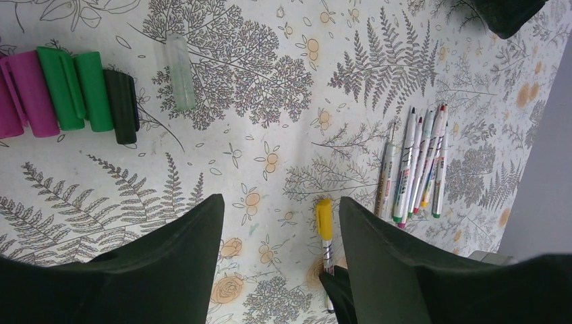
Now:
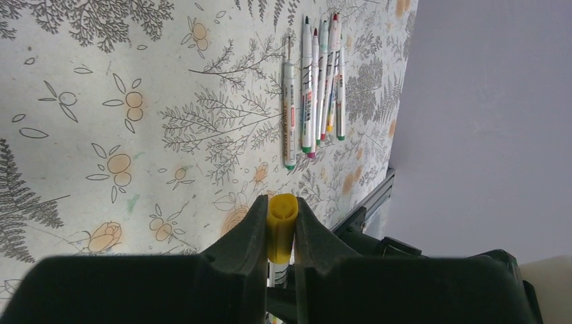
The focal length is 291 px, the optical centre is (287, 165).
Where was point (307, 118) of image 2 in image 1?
[402, 191]
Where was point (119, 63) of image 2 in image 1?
[269, 135]
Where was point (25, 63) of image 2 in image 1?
[224, 132]
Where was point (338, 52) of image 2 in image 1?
[442, 137]
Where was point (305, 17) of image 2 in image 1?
[412, 107]
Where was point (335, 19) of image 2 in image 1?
[442, 109]
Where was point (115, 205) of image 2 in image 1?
[243, 227]
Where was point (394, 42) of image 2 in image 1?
[514, 130]
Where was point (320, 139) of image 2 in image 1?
[413, 212]
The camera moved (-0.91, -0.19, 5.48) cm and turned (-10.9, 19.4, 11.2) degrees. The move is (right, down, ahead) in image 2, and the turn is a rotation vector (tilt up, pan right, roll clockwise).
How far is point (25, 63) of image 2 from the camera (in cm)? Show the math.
Match in image 1: (224, 132)
Lens distortion: small
Corrected for the turn = (224, 132) rotated by (10.9, -19.4, -11.2) degrees = (90, 91)
Shift in x = 90 − 25 = 65 px
Pixels from centre = 90 − 287 = -197 px
Depth = (focal length × move right − pixels from centre × move ahead) / shift = (291 × (-0.91) − (-197) × 5.48) / 65 = (-264.81 − (-1079.56)) / 65 = 814.75 / 65 = 12.5 cm
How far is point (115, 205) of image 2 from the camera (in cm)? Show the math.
Match in image 1: (243, 227)
Lens distortion: small
Corrected for the turn = (243, 227) rotated by (10.9, -19.4, -11.2) degrees = (145, 192)
Shift in x = 145 − 115 = 30 px
Pixels from centre = 145 − 287 = -142 px
Depth = (focal length × move right − pixels from centre × move ahead) / shift = (291 × (-0.91) − (-142) × 5.48) / 30 = (-264.81 − (-778.16)) / 30 = 513.35 / 30 = 17.1 cm
